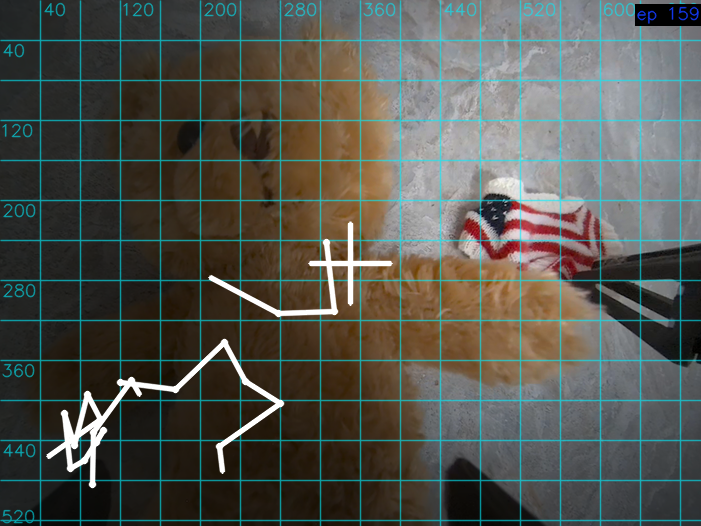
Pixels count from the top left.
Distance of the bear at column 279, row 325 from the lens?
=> 119 mm
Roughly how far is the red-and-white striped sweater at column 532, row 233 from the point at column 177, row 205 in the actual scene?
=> 297 mm
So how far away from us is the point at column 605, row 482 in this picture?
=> 354 mm
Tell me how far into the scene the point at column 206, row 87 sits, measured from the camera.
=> 128 mm
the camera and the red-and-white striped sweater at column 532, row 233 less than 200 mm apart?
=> no
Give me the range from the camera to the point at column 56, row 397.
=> 109 mm
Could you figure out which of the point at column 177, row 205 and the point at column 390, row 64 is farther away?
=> the point at column 390, row 64
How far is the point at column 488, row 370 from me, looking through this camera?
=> 151 mm
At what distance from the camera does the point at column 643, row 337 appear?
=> 291 mm
